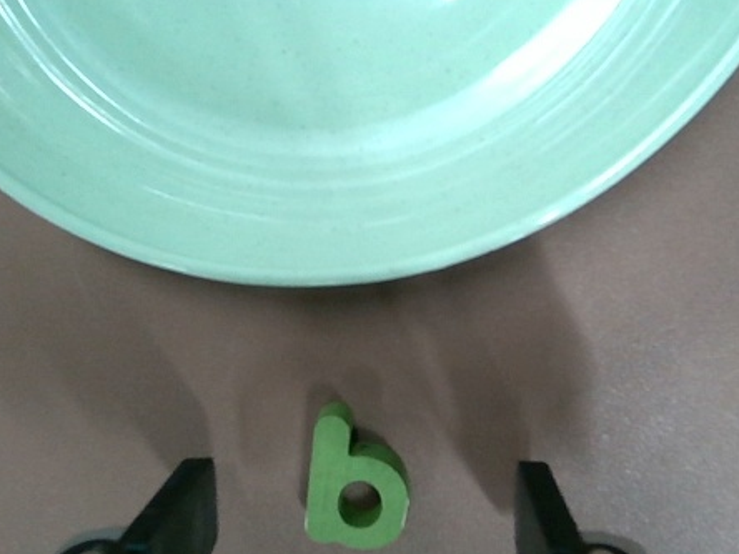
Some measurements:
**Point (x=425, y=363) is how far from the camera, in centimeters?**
15.2

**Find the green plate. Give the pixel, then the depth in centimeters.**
(x=367, y=190), 13.6 cm

